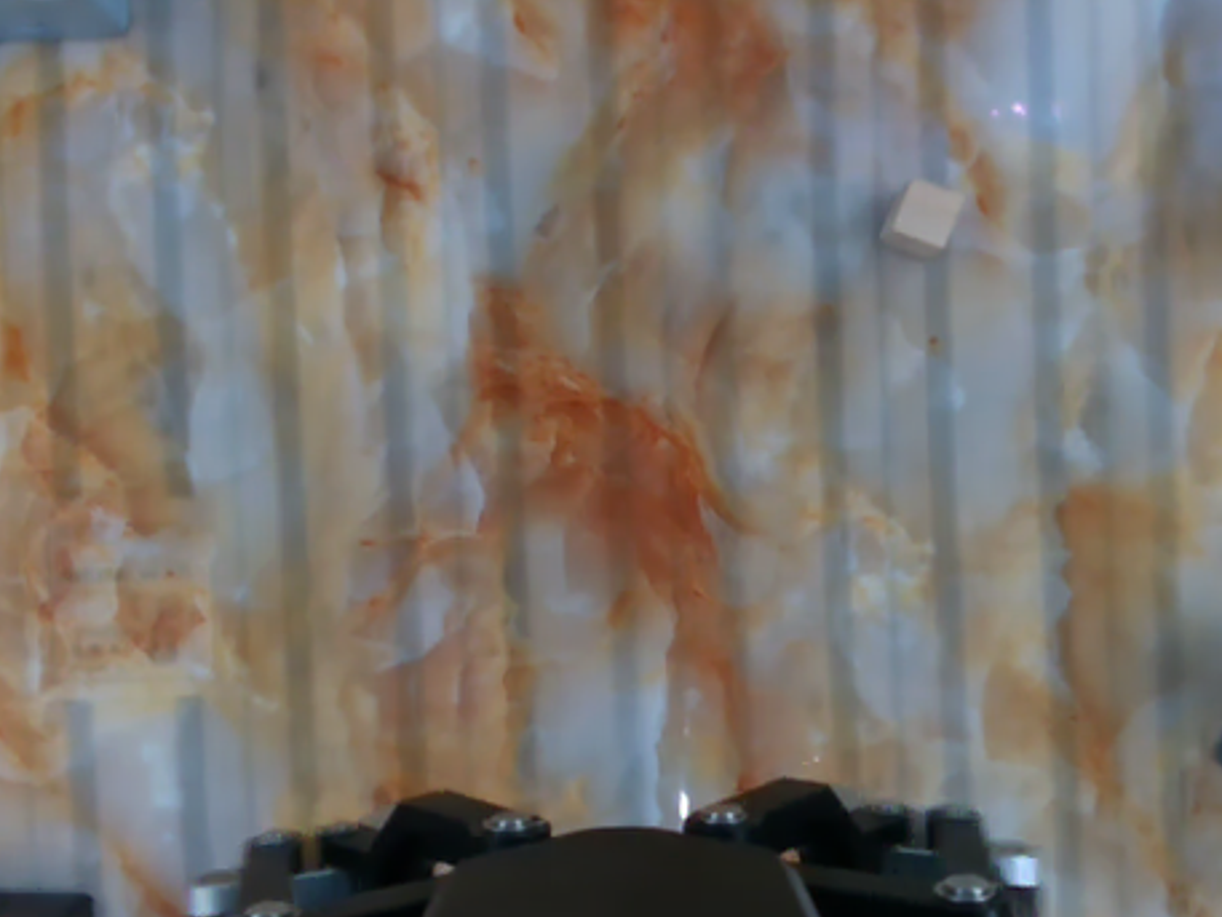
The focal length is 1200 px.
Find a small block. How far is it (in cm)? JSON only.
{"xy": [921, 223], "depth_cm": 42.7}
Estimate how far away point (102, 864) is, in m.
0.445
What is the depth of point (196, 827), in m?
0.445
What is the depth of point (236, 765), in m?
0.445
